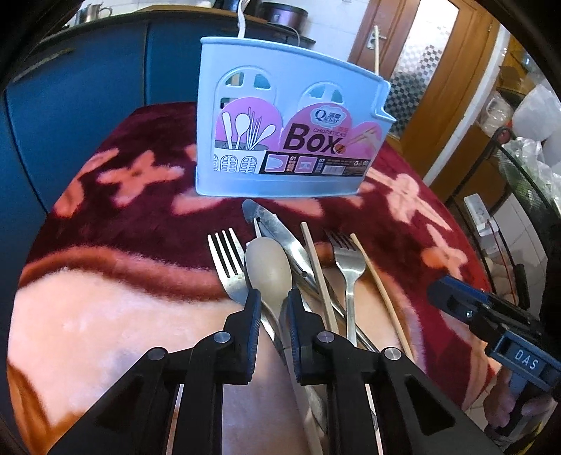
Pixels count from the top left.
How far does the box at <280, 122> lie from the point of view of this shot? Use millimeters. The depth is 148 mm.
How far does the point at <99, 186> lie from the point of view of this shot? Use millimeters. The depth is 167 mm.
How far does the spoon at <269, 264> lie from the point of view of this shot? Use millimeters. The depth is 136 mm.
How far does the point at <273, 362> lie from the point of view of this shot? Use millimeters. The depth is 113 mm.
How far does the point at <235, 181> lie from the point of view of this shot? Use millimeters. The depth is 187 mm.
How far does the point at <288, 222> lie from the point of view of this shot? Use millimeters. The depth is 184 mm.
